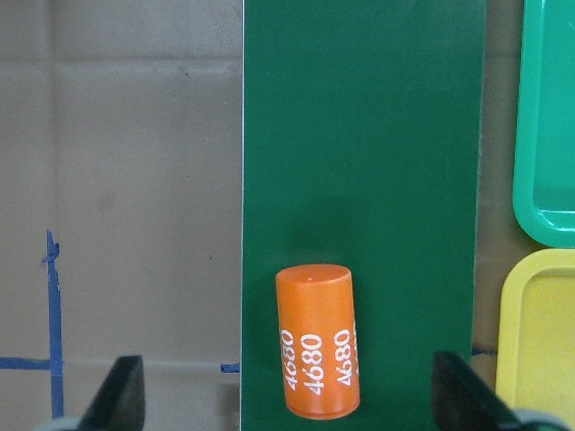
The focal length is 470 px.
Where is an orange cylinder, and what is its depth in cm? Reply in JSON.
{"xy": [315, 291], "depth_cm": 26.4}
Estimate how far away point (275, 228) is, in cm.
30.2
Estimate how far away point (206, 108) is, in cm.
37.3
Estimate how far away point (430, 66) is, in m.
0.29
